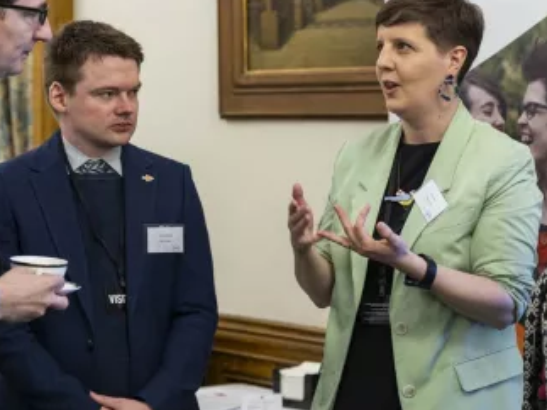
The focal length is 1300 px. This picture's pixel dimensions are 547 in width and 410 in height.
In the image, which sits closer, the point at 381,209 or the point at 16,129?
the point at 381,209

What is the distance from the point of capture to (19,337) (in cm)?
265

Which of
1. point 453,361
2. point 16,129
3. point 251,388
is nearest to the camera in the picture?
point 453,361

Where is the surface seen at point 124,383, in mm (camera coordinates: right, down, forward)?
(-316, 379, 2749)

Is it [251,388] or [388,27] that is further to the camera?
[251,388]

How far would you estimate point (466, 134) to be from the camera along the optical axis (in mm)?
2587

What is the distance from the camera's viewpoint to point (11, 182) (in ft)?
9.04

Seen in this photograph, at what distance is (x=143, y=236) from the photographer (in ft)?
9.13

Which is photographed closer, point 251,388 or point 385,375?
point 385,375

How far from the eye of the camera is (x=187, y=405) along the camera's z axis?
2.79 metres

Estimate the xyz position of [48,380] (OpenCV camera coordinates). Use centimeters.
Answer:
(-46, 35, 262)

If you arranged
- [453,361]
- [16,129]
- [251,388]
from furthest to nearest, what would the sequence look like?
1. [16,129]
2. [251,388]
3. [453,361]

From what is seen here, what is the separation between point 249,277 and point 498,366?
2.15m

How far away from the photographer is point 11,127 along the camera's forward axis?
5.49 meters

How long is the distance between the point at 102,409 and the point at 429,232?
76cm

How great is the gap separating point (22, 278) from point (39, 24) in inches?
18.5

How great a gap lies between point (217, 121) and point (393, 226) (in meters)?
2.17

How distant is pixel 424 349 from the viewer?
2.48 meters

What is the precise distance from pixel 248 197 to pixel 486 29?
4.71 ft

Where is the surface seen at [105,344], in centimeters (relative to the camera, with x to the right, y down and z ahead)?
(-35, 29, 273)

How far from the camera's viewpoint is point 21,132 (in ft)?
17.9

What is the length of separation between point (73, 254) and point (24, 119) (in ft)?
9.36

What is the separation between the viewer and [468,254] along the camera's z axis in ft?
8.34
